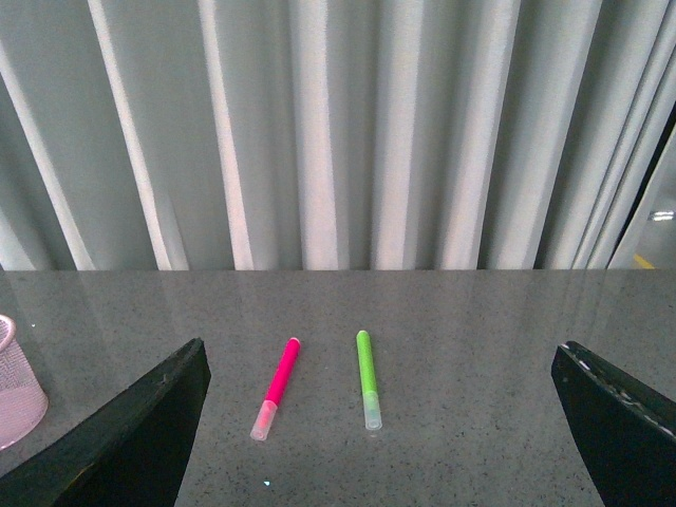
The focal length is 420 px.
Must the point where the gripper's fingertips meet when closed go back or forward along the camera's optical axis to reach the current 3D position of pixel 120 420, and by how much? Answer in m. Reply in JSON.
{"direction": "back", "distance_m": 0.030}

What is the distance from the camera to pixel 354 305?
591 millimetres

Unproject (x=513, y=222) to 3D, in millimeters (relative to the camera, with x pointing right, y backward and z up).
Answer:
(265, -636, 55)

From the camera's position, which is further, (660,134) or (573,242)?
(573,242)

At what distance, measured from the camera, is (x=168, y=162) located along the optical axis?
1.988 ft

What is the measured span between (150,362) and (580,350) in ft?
1.616

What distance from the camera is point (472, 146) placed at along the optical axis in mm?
567

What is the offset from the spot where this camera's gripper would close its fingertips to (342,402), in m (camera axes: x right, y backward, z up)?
(-0.004, -0.333, -0.126)

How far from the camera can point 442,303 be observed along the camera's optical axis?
591mm

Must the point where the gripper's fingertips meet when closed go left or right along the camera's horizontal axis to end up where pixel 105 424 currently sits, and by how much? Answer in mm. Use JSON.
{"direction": "left", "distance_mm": 47}

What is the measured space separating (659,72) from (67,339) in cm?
79.9

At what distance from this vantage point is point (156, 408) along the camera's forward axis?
0.077m

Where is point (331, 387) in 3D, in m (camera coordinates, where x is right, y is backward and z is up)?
(-0.008, -0.452, -0.138)

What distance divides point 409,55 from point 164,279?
1.567 feet

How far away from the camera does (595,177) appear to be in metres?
0.584

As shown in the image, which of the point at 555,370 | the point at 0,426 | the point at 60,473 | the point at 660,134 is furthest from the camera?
the point at 660,134

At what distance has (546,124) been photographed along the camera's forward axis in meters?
0.543

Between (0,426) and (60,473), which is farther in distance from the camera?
(0,426)

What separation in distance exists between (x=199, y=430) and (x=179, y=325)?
0.598ft

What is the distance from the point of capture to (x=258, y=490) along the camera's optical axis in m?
0.351

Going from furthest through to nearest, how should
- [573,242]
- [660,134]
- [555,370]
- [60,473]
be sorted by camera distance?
[573,242], [660,134], [555,370], [60,473]

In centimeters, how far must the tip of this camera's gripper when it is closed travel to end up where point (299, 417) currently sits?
34.8

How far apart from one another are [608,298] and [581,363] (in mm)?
612

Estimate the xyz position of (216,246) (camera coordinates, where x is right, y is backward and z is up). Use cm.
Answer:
(-20.4, -70.1, 2.0)

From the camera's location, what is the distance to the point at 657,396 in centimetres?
7.7

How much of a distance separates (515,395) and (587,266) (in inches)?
13.64

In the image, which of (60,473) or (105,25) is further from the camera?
(105,25)
